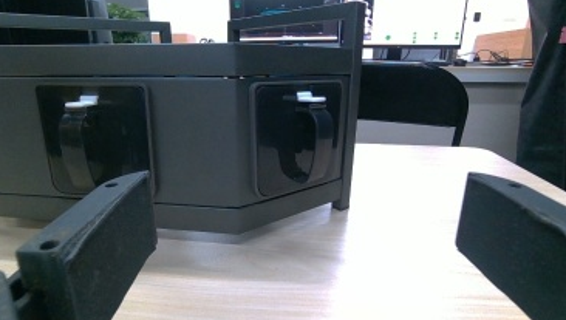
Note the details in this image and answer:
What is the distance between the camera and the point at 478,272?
0.583 ft

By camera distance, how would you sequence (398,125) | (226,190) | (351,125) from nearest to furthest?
(226,190) → (351,125) → (398,125)

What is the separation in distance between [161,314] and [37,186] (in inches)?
5.18

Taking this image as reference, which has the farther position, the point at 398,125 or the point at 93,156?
the point at 398,125

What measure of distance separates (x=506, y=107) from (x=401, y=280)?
5.371 ft

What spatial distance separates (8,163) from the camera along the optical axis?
20.7 cm

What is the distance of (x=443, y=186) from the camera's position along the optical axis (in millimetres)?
307

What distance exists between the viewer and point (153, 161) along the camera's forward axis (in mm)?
187

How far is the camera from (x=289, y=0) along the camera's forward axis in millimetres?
1835

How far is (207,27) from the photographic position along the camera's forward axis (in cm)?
346.8

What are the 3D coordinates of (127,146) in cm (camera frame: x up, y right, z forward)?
(0.8, -8.6, 18.4)

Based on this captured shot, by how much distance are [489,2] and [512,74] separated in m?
2.253

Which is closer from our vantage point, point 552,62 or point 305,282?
point 305,282

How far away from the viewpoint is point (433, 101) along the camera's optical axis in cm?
88.0

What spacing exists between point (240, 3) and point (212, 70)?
189.1 cm

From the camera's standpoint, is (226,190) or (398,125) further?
(398,125)

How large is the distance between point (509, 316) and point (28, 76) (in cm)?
27.4

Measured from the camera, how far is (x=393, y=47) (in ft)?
5.852

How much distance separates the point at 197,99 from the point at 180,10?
3.806 m

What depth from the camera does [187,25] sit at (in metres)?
3.521

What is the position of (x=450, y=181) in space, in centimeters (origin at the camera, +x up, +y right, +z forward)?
(-2.1, 15.8, 32.0)

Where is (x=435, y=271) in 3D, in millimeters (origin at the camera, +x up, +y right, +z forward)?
(-59, 80, 179)

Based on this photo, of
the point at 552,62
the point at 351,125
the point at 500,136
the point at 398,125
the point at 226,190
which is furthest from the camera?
the point at 500,136
